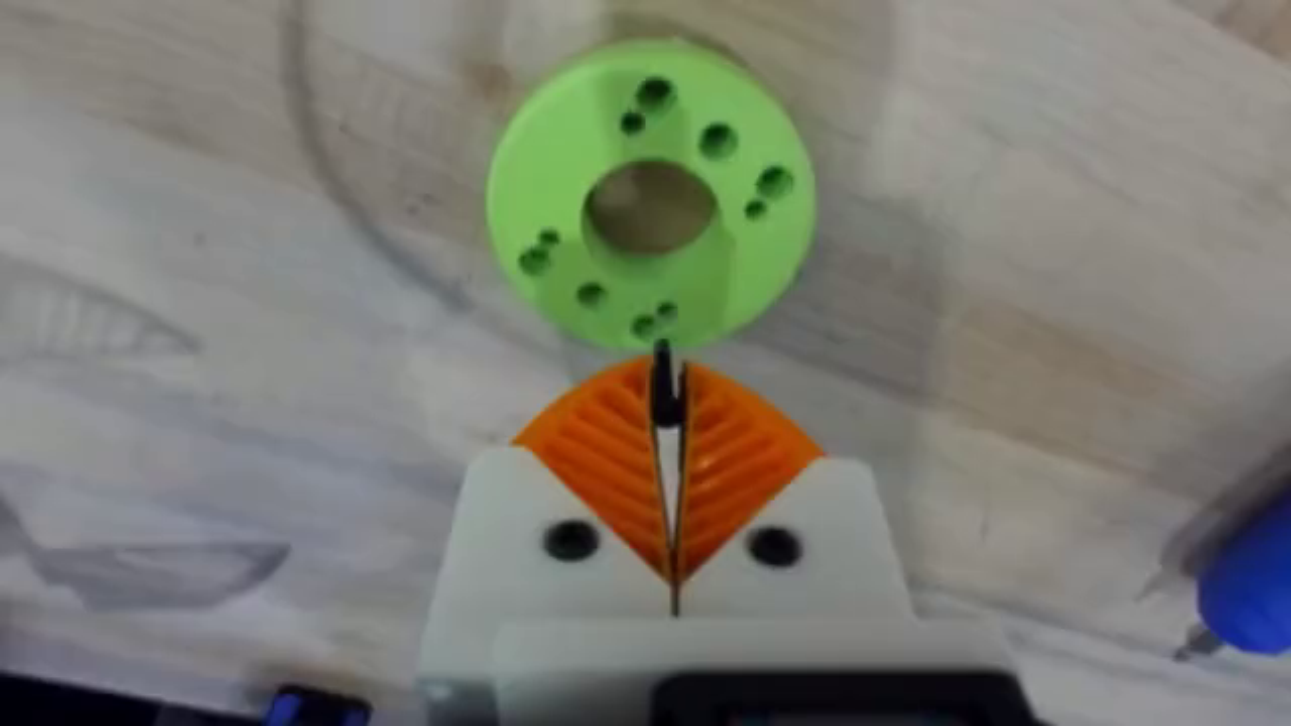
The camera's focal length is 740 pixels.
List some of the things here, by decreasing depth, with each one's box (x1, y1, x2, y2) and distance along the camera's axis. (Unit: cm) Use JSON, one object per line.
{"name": "blue object", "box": [1198, 494, 1291, 655], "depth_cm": 28.0}
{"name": "green ring with holes", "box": [488, 40, 817, 349], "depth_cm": 18.0}
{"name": "black plastic part", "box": [746, 526, 803, 569], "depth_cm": 11.8}
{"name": "black plastic part", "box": [543, 520, 599, 563], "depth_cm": 11.8}

